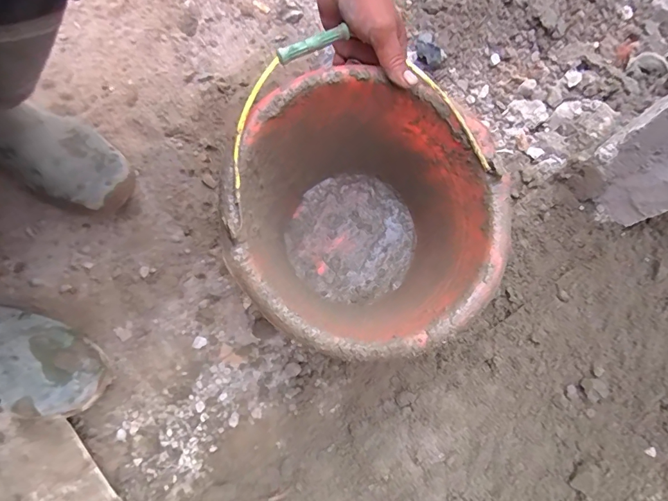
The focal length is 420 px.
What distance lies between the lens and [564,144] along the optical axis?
23.72 inches

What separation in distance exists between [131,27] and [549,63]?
0.624 meters

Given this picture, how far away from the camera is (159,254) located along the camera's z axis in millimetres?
538

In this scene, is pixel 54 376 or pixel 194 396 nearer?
pixel 54 376

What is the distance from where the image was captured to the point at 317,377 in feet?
1.767

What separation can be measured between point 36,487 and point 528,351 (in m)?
0.602

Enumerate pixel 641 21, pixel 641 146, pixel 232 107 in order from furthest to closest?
pixel 641 21 → pixel 232 107 → pixel 641 146

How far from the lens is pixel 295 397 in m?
0.532

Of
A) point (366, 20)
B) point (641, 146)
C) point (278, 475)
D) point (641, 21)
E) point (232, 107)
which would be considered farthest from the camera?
point (641, 21)

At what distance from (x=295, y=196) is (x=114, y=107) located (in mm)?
277

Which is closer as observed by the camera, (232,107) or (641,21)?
(232,107)

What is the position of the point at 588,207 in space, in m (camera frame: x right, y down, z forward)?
(0.342, -0.057, 0.561)

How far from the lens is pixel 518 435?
509 mm

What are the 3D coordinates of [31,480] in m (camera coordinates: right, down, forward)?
(-0.342, 0.260, 0.470)

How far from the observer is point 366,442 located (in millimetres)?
502

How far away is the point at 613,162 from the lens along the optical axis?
0.494 m

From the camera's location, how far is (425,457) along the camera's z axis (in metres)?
0.496

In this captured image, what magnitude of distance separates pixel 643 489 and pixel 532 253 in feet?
1.032

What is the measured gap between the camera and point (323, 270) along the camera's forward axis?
57.3 centimetres

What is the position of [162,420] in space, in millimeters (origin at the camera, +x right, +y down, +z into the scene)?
(-215, 213, 523)

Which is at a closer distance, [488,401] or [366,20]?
[366,20]

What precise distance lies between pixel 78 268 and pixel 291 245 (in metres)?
0.267

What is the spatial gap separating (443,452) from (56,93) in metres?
0.677
